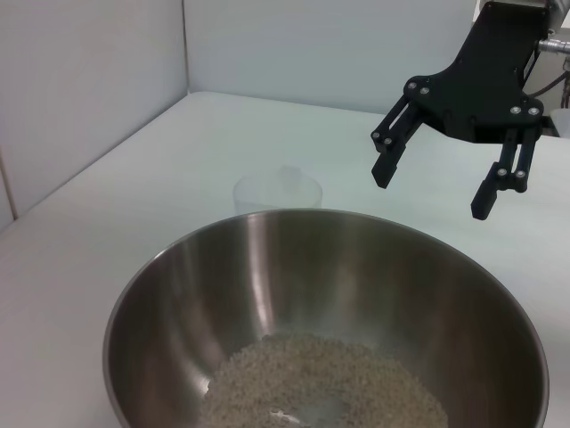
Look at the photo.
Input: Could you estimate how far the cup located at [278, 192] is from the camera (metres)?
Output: 0.58 metres
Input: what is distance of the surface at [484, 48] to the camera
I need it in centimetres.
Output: 36 centimetres
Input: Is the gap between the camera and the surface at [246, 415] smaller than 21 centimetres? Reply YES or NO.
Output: NO
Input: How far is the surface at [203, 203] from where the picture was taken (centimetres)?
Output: 56 centimetres
